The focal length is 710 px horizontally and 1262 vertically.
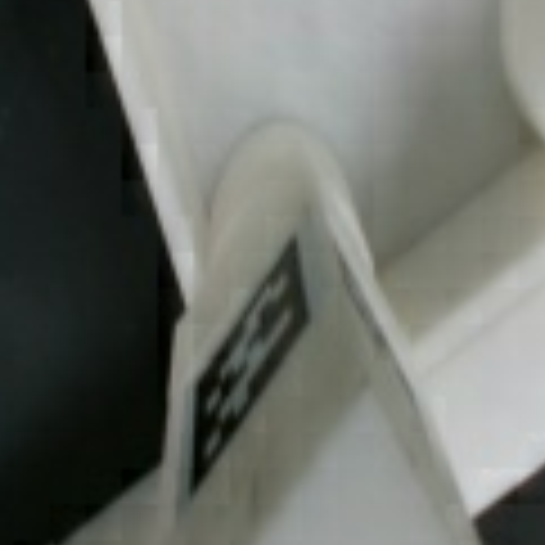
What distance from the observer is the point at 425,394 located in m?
0.139

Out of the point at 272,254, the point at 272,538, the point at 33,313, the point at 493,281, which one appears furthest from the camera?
the point at 33,313

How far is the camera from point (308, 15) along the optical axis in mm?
149

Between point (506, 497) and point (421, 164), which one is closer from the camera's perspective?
point (421, 164)

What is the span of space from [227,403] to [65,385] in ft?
0.258

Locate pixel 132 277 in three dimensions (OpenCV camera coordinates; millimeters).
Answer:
(-31, 1, 160)

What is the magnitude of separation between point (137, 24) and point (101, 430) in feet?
0.191

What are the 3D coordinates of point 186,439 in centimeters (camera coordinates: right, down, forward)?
(-1.2, 1.3, 10.2)

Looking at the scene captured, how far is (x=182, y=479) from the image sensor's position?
96 millimetres

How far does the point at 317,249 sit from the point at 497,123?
7.4cm

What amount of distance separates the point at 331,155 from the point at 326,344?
0.073 metres

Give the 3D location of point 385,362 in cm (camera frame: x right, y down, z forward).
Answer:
(1.3, 0.6, 8.4)

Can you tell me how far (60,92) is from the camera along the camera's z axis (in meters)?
0.151

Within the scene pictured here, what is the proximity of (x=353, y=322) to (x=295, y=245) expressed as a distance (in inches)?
1.04

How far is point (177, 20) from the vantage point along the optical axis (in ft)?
0.484

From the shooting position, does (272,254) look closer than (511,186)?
Yes

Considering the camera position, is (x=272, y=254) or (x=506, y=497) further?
(x=506, y=497)

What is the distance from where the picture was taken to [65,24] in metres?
0.148

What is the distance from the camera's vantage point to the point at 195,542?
8.3 cm

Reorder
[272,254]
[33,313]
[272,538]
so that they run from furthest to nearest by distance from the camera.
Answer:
[33,313] > [272,254] > [272,538]

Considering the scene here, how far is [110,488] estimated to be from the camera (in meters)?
0.169

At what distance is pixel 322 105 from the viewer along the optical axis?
0.502 feet

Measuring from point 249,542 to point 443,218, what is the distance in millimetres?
99
